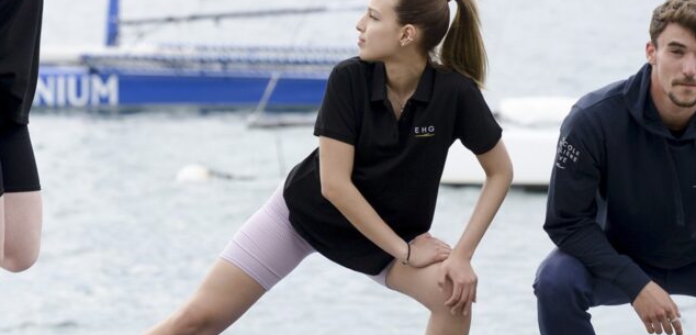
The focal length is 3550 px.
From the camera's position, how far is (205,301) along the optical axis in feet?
32.7

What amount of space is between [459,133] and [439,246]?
1.17 feet

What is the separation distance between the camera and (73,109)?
6256 centimetres

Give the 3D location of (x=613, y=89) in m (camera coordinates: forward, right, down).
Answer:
(9.95, 0.74, -0.22)

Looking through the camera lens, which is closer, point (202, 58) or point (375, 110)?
point (375, 110)

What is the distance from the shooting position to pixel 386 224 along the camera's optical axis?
9942 millimetres

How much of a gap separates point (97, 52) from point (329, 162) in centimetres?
4973

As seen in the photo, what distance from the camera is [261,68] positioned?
60240 mm

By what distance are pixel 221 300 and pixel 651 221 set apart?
4.04ft

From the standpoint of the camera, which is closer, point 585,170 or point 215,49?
point 585,170

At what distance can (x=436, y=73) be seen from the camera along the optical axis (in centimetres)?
1003

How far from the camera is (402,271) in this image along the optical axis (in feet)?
32.7

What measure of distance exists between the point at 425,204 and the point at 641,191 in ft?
2.02

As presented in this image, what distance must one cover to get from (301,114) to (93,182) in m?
9.17

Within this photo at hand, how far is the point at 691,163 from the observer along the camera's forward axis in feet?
32.5

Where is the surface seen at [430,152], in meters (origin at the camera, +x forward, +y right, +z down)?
(10.00, 0.23, -0.04)

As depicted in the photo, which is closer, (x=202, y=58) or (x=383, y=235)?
(x=383, y=235)

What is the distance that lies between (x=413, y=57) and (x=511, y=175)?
19.1 inches

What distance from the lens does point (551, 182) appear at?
993cm

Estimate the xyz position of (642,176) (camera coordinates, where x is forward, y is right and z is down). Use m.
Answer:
(9.91, 0.82, 0.02)

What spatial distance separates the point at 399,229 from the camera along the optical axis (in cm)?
1005
